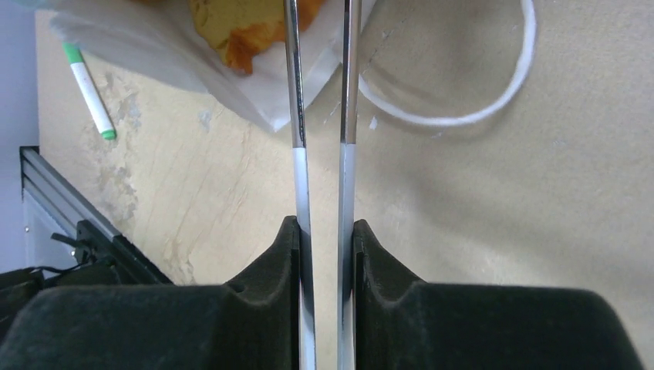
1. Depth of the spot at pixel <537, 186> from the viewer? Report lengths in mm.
It's roughly 155 millimeters from the lens.
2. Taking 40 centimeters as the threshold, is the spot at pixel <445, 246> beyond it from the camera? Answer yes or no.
no
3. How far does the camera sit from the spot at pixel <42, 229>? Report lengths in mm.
Estimated at 505 millimeters.
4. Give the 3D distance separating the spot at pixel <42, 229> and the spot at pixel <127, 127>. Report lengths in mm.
Best guess: 316 millimeters.
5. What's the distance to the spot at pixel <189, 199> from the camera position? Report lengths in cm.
30.1 centimeters from the camera.
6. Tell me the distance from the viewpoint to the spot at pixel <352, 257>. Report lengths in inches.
Maybe 4.8 inches.
